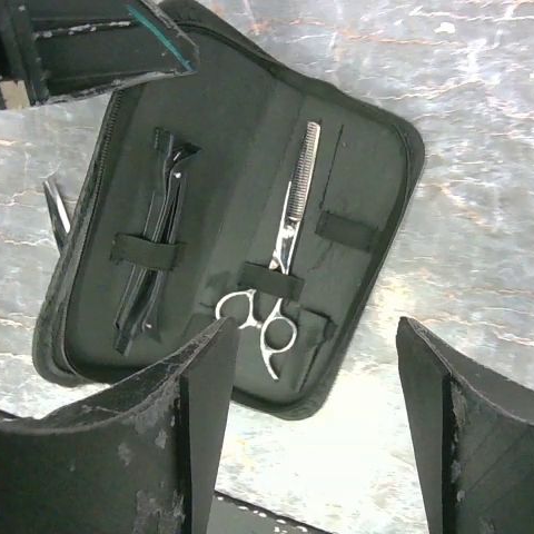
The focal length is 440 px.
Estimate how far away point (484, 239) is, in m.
0.288
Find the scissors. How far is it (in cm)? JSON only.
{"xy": [298, 186], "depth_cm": 28.9}
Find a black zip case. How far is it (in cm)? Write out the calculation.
Position in the image: (203, 152)
Endpoints: (87, 177), (369, 294)
Size in pixels = sqrt((369 - 87)**2 + (294 - 177)**2) = 305 px
Real size ~ 19.8 cm
Distance = focal length * real size / size in pixels = 440 * 19.8 / 305 = 28.6 cm
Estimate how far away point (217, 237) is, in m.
0.293
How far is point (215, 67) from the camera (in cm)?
28.2
